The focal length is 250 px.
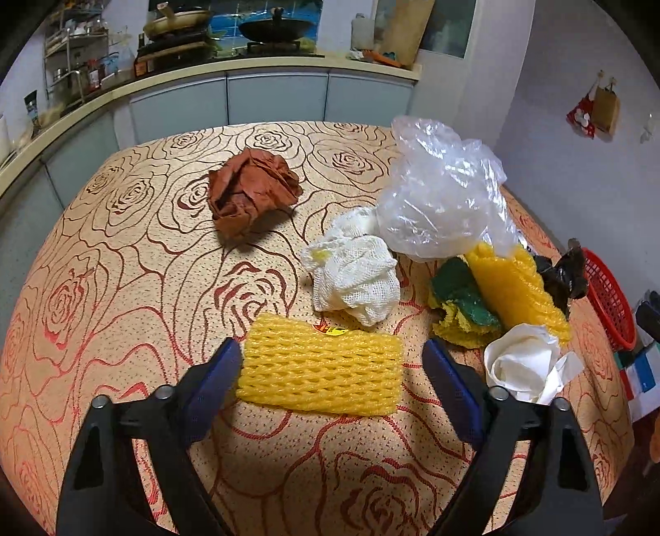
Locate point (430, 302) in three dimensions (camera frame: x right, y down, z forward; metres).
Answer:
(0.066, 0.019, 0.159)

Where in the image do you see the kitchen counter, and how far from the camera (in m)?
(248, 66), 0.605 m

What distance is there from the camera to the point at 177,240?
0.580 ft

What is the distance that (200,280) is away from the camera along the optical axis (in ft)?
0.507

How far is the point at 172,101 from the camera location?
1.935 ft

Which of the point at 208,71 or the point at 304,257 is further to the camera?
the point at 208,71

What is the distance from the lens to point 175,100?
592 mm

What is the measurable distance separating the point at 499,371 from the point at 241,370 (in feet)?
0.404

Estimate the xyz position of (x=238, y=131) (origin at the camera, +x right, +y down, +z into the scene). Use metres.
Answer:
(-0.139, -0.217, 0.326)

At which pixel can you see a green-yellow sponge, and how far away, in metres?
[462, 305], 0.122 metres

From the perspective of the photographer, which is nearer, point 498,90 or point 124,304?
point 124,304

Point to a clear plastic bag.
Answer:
(441, 198)

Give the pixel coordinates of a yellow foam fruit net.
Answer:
(322, 371)

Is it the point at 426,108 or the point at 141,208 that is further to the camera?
the point at 426,108

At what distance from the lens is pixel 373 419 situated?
113 millimetres

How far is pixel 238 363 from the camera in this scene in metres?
0.108

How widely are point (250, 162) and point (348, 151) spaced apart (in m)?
0.170

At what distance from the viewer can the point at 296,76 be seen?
2.254 feet

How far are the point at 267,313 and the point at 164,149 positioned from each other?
1.088ft

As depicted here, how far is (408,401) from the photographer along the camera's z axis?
120 millimetres

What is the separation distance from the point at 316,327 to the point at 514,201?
13.84 inches

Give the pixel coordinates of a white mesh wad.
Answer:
(355, 280)

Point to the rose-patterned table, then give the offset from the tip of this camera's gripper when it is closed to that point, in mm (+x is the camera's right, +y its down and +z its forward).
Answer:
[124, 268], offset (-161, -39, 21)
